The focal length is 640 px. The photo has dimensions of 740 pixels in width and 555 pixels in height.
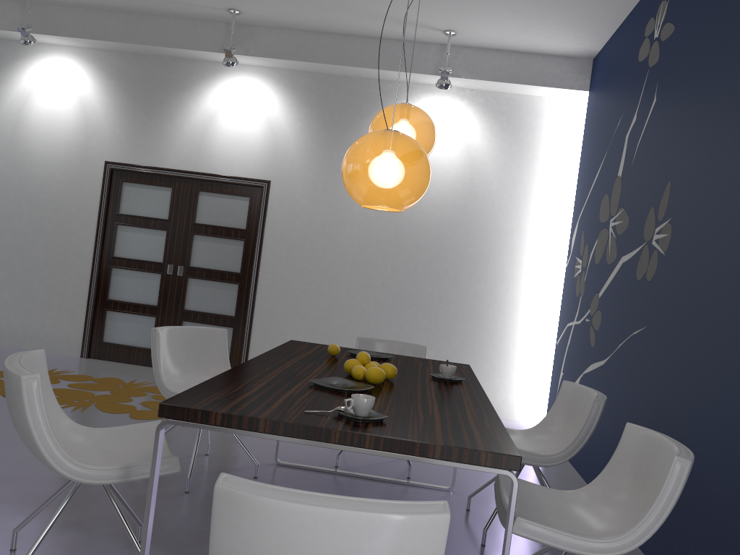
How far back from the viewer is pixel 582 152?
5930mm

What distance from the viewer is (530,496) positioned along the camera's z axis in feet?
8.25

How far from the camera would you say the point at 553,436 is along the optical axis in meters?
3.48

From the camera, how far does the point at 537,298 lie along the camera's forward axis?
20.7 ft

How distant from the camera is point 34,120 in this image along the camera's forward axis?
671 cm

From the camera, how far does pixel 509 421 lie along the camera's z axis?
6.23 metres

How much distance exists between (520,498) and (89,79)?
6.19 meters

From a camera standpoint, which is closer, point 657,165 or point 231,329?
point 657,165

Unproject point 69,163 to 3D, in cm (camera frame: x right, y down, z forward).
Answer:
(-313, -119, 668)

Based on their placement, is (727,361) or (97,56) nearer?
(727,361)

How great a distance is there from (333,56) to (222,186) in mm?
1723

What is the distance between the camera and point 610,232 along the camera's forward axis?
4.69 m

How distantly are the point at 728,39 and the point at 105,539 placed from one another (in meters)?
3.68

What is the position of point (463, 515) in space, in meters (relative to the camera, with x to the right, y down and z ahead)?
(0.52, 1.32, 3.55)

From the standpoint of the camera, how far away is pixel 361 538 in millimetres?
1282

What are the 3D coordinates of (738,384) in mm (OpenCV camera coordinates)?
(1494, 432, 2595)

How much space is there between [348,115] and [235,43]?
1293mm

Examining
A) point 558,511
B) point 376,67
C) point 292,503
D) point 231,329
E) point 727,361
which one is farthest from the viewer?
point 231,329

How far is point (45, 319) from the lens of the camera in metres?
6.70

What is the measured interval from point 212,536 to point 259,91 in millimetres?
5769

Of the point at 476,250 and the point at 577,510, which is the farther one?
the point at 476,250

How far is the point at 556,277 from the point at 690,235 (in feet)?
9.99

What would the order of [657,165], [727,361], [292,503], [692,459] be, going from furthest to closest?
[657,165] → [727,361] → [692,459] → [292,503]
